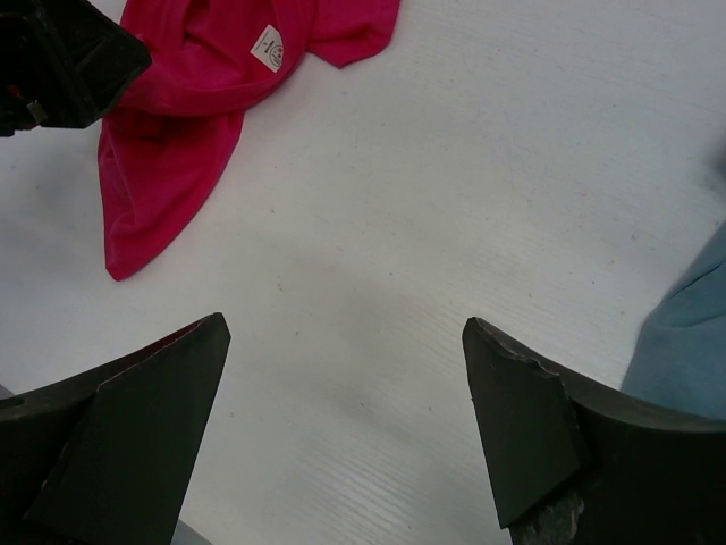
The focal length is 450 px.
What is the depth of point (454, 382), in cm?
26.7
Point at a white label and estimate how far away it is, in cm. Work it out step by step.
Position in the image: (268, 48)
Edge pixels: (259, 39), (281, 55)
Size in pixels = sqrt((281 - 259)**2 + (55 - 39)**2) = 27 px
Actual size ~ 2.1 cm
Depth = focal length * actual size / size in pixels = 450 * 2.1 / 27 = 35.0 cm
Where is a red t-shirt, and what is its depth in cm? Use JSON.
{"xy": [222, 53], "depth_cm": 32.7}
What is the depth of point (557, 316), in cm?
26.7
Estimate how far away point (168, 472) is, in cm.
10.6
